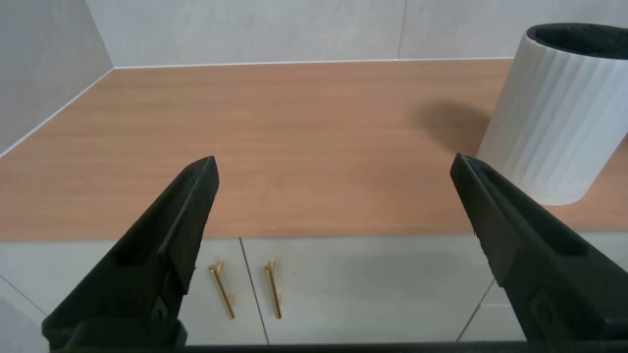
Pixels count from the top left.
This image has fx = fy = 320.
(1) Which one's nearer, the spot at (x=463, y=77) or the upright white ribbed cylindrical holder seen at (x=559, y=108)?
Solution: The upright white ribbed cylindrical holder seen at (x=559, y=108).
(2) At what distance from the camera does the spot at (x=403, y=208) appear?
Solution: 44.1cm.
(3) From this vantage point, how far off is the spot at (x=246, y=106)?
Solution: 68.2cm.
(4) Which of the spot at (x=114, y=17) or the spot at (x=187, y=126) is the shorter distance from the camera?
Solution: The spot at (x=187, y=126).
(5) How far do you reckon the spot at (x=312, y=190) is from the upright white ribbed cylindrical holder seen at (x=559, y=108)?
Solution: 31.9cm.
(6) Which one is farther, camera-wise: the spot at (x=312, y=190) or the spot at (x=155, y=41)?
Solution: The spot at (x=155, y=41).
